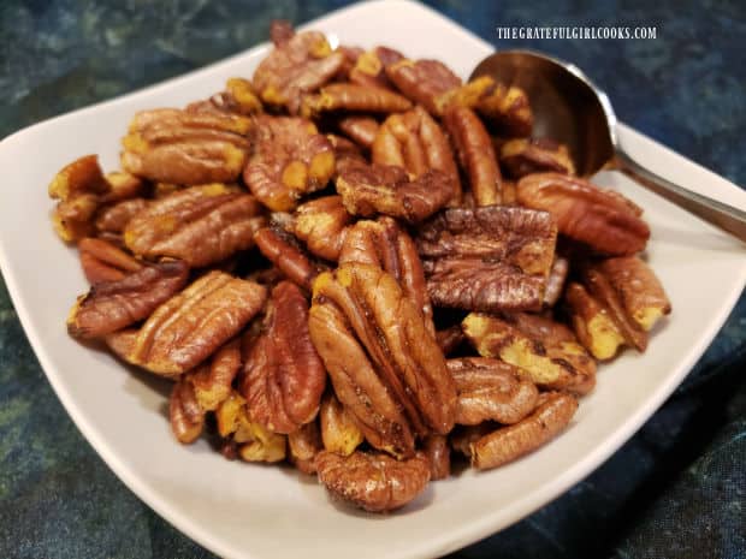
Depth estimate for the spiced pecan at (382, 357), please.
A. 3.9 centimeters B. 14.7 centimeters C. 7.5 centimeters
B
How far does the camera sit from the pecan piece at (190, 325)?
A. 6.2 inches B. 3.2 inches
A
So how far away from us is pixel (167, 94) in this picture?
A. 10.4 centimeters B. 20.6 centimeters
B
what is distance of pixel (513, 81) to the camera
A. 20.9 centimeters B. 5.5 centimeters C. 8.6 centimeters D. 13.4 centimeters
A
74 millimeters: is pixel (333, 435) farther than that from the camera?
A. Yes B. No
A
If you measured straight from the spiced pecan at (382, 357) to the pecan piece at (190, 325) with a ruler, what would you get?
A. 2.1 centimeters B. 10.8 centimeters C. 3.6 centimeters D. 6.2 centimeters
C
